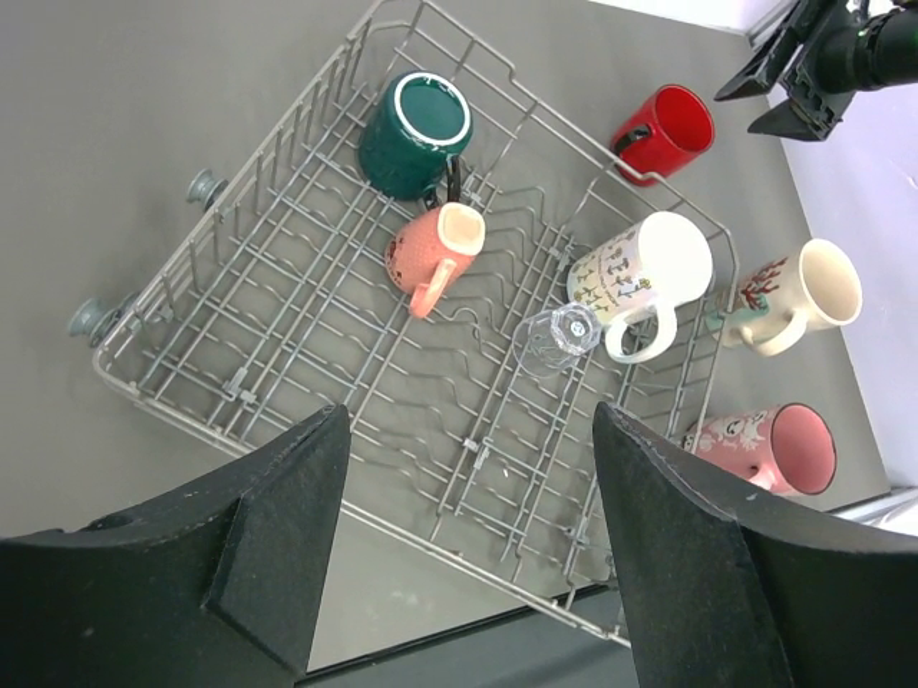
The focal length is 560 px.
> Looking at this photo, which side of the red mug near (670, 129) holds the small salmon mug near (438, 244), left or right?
Left.
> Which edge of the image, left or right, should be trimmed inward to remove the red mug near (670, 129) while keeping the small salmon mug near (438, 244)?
Right.
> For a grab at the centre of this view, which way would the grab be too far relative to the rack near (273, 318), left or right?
Right.
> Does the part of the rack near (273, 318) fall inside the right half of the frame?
No.
